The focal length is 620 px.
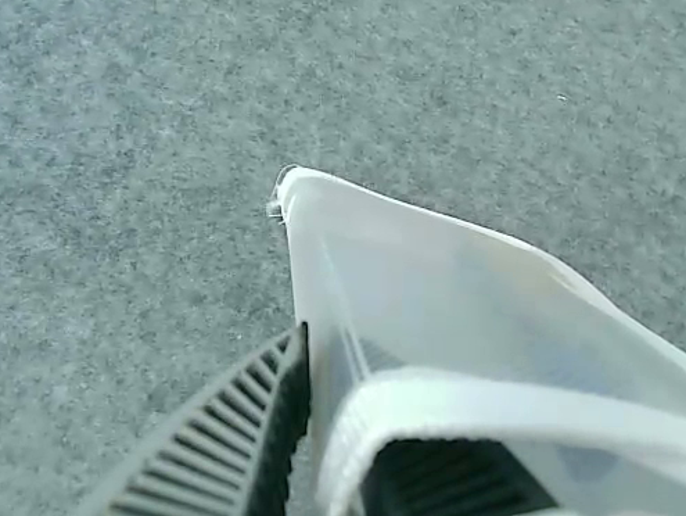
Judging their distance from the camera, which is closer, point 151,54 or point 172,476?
point 172,476

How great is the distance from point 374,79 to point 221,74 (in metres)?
0.077

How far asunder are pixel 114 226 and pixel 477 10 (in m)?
0.226

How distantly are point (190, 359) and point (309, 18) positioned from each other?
188mm

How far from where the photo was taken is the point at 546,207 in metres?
0.310

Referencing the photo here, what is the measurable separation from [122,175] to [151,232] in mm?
31

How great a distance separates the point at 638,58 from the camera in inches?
13.88

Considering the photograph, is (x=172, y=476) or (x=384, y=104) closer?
(x=172, y=476)

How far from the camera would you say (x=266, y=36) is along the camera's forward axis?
1.073 ft

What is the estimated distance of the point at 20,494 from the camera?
0.239 m

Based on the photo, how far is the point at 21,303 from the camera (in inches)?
10.44

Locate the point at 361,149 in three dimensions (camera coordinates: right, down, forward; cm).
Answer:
(0.9, -5.4, 30.9)

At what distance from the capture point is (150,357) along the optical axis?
26.2cm

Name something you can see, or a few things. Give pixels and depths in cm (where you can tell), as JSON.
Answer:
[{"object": "translucent pouch", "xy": [491, 308]}, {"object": "grey worktop", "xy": [103, 106], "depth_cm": 30.2}]

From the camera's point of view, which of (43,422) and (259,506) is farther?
(43,422)

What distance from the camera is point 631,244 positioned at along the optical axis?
30.8 cm

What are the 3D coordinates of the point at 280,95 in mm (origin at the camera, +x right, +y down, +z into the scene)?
(-31, -81, 315)

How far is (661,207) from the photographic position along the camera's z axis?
1.044ft
